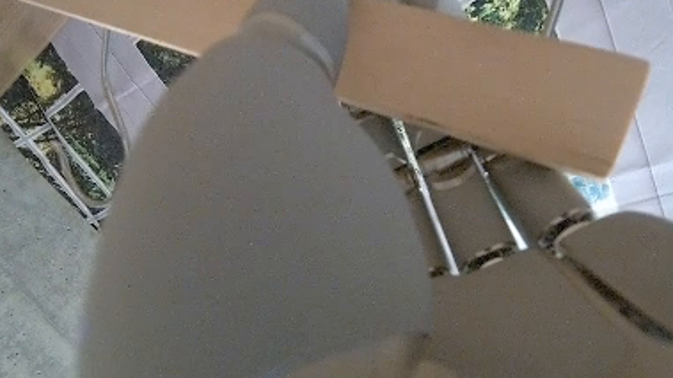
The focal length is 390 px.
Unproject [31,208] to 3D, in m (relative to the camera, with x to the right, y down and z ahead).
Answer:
(-0.668, 0.038, 0.911)

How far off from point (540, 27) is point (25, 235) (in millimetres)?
1042

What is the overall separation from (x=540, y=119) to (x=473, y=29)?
0.029m

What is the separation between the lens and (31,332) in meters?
0.853

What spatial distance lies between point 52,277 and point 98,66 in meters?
0.473

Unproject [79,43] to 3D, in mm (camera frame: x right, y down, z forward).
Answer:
(-437, -229, 696)

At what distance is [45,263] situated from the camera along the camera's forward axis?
905 mm

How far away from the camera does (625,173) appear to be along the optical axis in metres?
0.494

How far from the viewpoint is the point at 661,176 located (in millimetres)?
481

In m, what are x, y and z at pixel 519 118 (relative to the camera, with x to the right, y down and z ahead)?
(0.048, -0.017, 0.099)

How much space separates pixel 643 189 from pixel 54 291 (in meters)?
1.111

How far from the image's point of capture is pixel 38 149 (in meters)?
0.860

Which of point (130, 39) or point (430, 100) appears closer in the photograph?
point (430, 100)

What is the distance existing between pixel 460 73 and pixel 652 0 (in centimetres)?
45.7

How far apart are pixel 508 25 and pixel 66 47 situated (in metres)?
0.719

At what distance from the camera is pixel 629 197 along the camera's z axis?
19.94 inches

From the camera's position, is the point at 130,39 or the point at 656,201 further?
the point at 130,39

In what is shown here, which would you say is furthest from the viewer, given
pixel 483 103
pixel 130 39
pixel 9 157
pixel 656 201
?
pixel 9 157

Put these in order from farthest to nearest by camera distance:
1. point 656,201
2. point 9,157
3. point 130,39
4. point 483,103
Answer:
point 9,157, point 130,39, point 656,201, point 483,103

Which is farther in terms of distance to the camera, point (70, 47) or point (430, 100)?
point (70, 47)

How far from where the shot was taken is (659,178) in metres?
0.483

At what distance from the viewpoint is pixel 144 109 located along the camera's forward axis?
72.2 centimetres

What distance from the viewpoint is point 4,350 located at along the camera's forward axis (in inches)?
32.11
